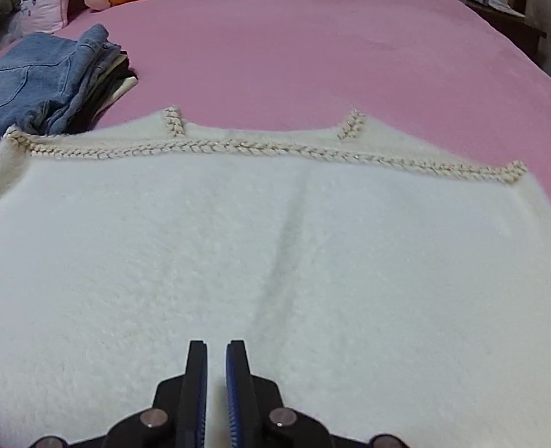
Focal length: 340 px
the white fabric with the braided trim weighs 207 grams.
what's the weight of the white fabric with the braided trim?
it weighs 207 grams.
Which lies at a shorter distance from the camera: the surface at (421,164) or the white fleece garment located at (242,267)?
The white fleece garment located at (242,267).
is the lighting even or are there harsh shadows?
fairly even, soft light
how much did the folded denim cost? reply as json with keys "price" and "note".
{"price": null, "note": "can't tell the price from the photo"}
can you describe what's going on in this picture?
a large white piece of fabric with braided cream trim is spread out on a pink surface, with a dark gripper reaching in from the bottom. a small stack of folded clothes with denim on top sits at the upper left.
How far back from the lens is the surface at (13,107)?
31.5 cm.
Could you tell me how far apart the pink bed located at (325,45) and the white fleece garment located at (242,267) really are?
43.9 cm.
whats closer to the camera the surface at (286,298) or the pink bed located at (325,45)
The surface at (286,298).
